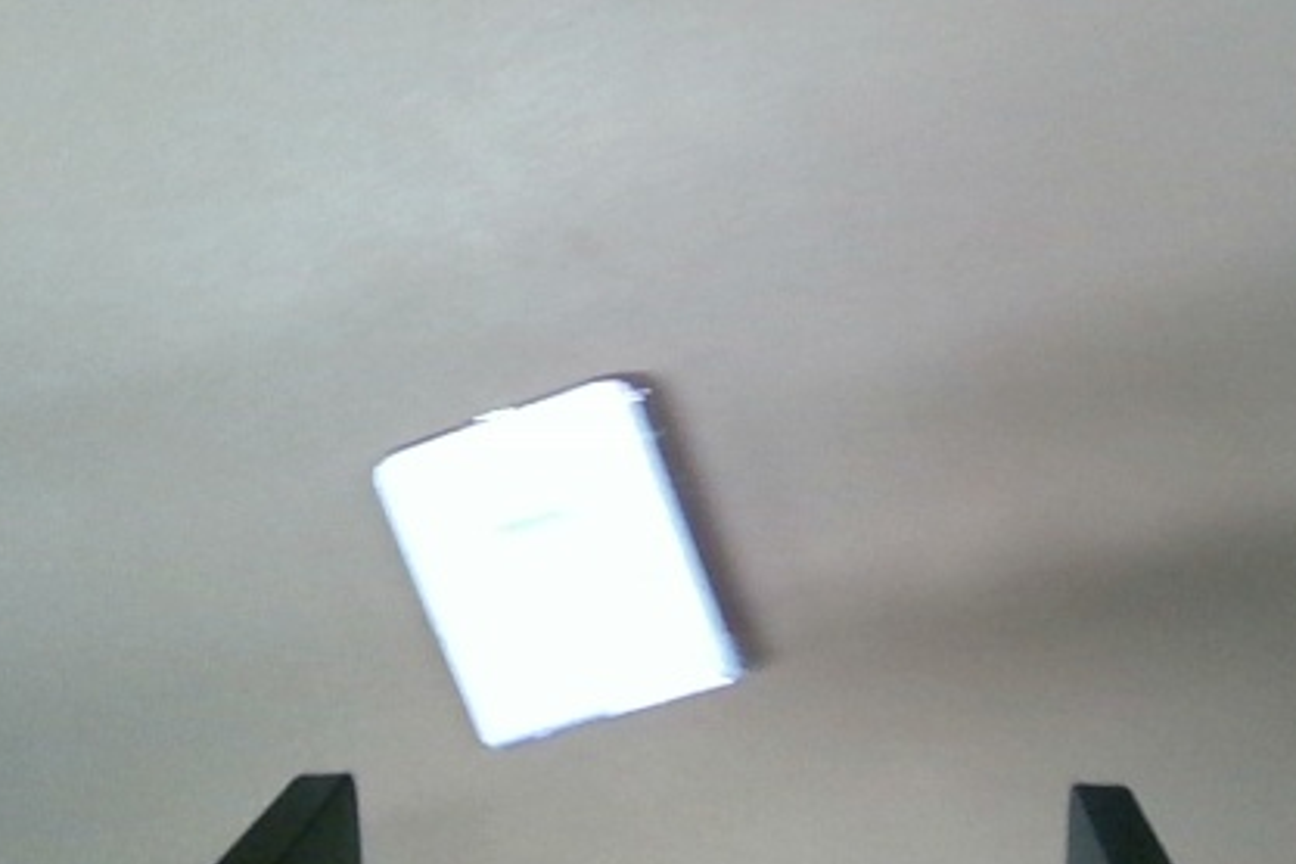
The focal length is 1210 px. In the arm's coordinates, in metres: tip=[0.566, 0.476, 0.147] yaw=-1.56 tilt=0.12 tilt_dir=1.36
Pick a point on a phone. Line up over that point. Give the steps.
Phone: pixel (560, 564)
Going straight down, the gripper lands at: (826, 545)
Gap right in the image ≈ -0.072 m
Gap up in the image ≈ -0.005 m
Image right, in the arm's axes = (cos(yaw), sin(yaw)) = (cos(-1.56), sin(-1.56)) = (0.011, -1.000)
Image up, in the arm's axes = (-sin(yaw), cos(yaw)) = (1.000, 0.011)
Move = gap right * image right + gap up * image up = -0.072 * (0.011, -1.000) + (-0.005) * (1.000, 0.011) = (-0.006, 0.072) m
Target = tip + move = (0.566, 0.476) + (-0.006, 0.072) = (0.560, 0.548) m
Length of the move = sqrt((-0.006)^2 + 0.072^2) = 0.072 m
Lined up before the move (within 0.02 m)? 0.072 >= 0.02, so no
